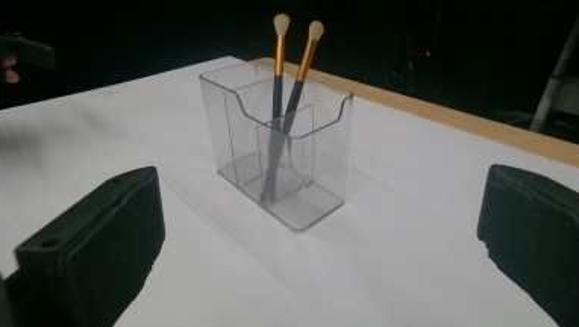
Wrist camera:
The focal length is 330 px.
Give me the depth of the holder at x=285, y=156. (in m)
I'd estimate 0.230 m.
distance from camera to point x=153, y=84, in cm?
It's 57.7 cm away.
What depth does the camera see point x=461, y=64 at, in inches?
About 66.1 in from the camera.
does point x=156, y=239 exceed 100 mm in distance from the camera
no
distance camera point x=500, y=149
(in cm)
About 35.7 cm from the camera.
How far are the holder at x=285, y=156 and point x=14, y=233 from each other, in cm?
I'd say 23.9 cm.
